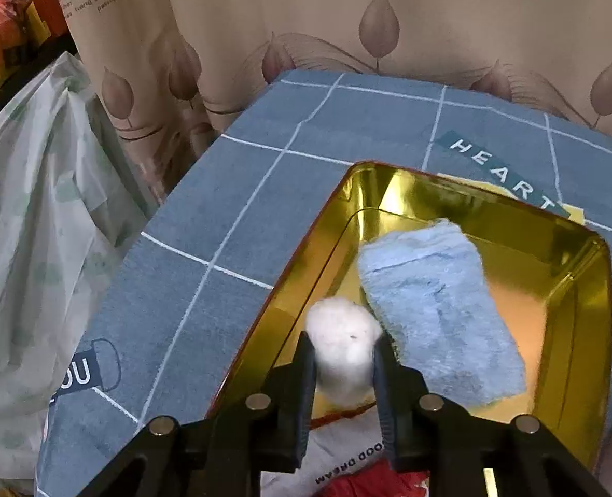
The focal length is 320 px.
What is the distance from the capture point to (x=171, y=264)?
0.230m

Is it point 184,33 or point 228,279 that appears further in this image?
point 184,33

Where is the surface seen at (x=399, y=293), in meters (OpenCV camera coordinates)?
(0.048, 0.024, 0.159)

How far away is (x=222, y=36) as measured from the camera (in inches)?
13.27

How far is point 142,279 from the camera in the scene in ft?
0.738

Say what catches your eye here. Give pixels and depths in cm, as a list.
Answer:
- folded blue towel [438,313]: 14.9 cm
- gold tray [601,282]: 12.3 cm

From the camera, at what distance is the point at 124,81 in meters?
0.370

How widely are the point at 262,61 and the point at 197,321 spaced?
1.221 ft

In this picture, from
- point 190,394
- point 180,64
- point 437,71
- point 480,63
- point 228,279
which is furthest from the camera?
point 180,64

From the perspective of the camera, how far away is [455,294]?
0.493 ft

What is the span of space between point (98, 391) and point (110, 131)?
0.501 meters

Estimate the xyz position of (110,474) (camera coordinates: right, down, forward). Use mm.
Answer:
(-45, 48, 47)

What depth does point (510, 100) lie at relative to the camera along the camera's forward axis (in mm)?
287

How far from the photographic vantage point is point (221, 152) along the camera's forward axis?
0.952 feet

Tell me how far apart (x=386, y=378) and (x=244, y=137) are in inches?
10.80

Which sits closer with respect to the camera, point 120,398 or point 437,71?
point 120,398

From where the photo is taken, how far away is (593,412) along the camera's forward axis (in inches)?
3.51

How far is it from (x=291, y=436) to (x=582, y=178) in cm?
32.0
